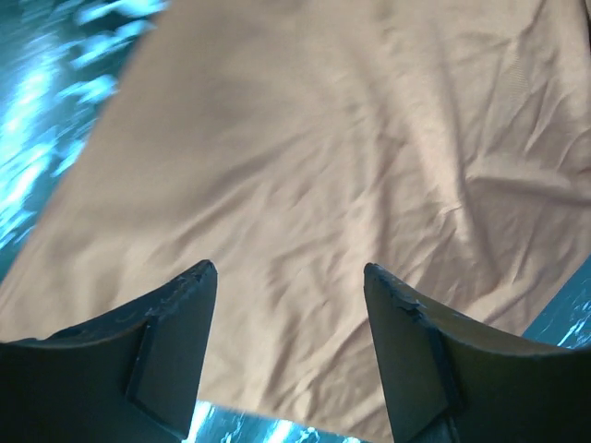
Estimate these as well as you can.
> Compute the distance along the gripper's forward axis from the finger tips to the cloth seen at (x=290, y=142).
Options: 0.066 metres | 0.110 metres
0.110 metres
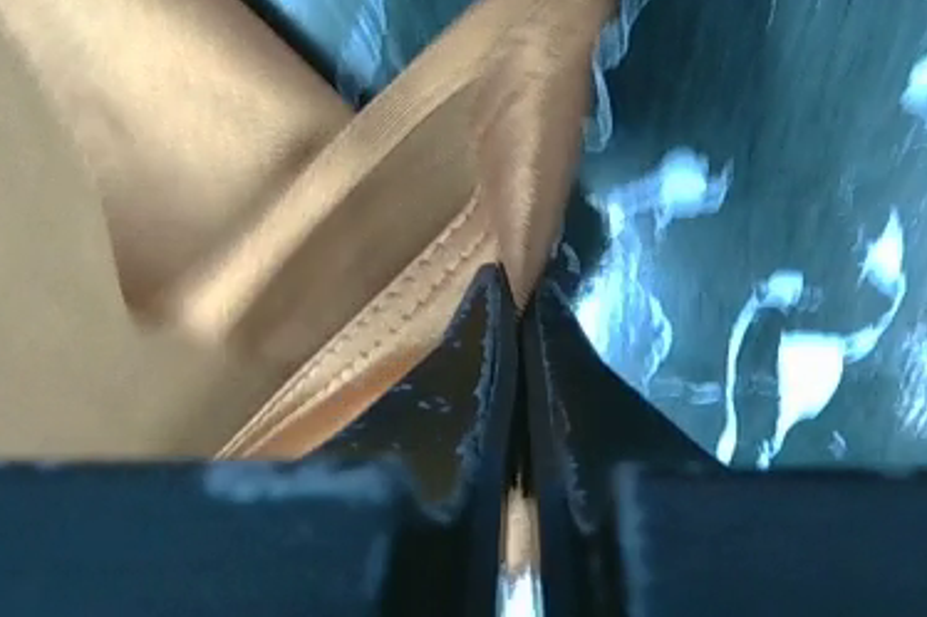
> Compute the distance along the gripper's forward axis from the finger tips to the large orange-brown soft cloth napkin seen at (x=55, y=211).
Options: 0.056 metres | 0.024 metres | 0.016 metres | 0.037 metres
0.037 metres
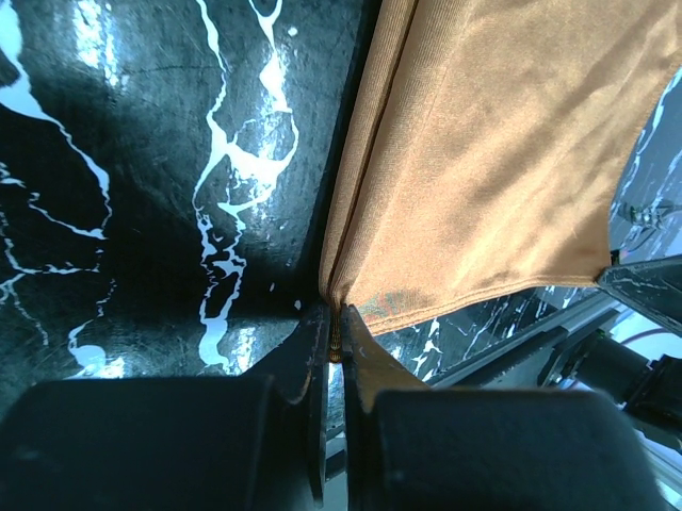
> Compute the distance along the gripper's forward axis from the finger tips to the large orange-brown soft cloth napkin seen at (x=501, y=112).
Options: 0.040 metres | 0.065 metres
0.065 metres
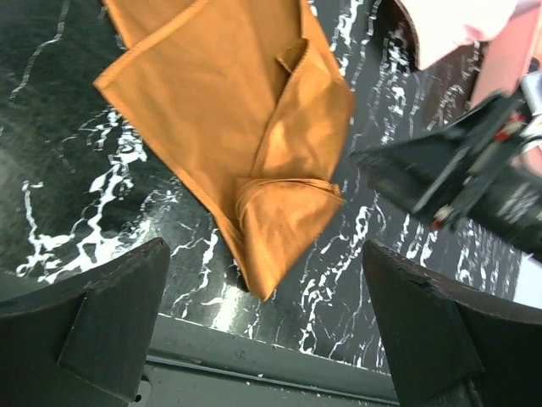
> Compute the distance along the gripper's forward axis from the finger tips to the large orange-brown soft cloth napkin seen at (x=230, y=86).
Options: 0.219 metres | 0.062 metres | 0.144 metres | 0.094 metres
0.219 metres
